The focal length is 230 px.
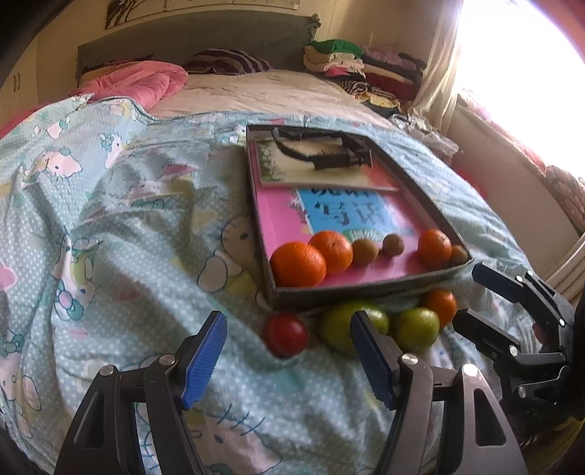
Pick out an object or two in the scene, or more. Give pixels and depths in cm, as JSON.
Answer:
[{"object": "grey tray", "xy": [366, 289], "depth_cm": 15.8}, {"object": "red fruit", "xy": [286, 334], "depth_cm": 14.2}, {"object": "orange", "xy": [441, 305], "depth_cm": 17.5}, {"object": "pink book", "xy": [351, 216], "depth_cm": 24.6}, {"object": "blue patterned blanket", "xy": [128, 238], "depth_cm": 17.7}]

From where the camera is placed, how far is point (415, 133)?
1.176 metres

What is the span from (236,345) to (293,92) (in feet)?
2.952

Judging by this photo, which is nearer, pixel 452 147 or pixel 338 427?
pixel 338 427

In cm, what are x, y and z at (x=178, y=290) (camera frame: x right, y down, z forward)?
(-7.9, 2.5, 14.2)

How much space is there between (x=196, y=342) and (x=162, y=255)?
0.412 feet

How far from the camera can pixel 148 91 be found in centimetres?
41.6

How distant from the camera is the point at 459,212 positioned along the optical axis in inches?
11.84

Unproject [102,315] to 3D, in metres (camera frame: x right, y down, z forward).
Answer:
(-0.153, 0.050, 0.131)

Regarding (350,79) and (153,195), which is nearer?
(153,195)

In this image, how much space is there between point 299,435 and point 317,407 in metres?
0.024

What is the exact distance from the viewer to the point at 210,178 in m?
0.243

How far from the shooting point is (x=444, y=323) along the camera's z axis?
0.576ft

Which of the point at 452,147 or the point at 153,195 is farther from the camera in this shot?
the point at 452,147

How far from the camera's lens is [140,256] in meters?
0.165

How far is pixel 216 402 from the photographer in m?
0.107

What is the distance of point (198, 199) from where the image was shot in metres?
0.213

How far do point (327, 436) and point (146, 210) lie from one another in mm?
259
